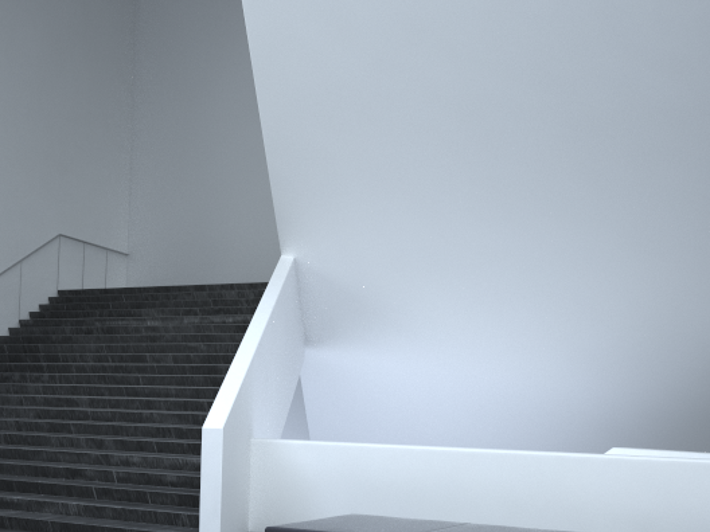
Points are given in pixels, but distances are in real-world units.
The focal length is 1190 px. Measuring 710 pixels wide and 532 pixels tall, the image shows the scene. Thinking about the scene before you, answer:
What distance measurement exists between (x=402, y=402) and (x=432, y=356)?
1715 mm

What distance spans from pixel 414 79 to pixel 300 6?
162 centimetres

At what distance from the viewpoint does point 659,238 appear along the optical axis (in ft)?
46.1

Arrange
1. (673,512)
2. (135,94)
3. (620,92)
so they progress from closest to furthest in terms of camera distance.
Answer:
(673,512), (620,92), (135,94)

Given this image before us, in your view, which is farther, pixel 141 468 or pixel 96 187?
pixel 96 187

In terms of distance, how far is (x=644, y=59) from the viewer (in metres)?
12.3

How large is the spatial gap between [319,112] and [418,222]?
6.62 ft

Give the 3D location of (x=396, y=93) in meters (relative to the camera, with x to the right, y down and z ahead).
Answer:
(0.49, -2.08, 14.43)

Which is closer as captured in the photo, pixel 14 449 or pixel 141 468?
pixel 141 468

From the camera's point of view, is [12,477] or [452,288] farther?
[452,288]

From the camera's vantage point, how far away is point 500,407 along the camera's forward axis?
18321mm

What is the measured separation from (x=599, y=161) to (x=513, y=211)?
1613 mm

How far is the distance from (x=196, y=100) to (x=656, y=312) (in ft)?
45.0

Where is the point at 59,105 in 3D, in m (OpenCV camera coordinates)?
(-5.82, -3.17, 23.20)

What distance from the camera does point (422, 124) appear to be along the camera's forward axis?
14.6 m

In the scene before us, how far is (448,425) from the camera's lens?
1948 centimetres

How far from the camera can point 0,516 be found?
13500 mm

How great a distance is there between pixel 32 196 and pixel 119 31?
18.5 ft

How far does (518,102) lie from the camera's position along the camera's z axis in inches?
534

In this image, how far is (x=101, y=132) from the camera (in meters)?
25.1

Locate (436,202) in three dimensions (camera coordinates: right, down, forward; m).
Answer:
(1.04, -0.83, 15.54)

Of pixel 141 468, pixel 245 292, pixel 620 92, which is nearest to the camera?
pixel 620 92

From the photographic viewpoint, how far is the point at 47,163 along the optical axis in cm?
2265
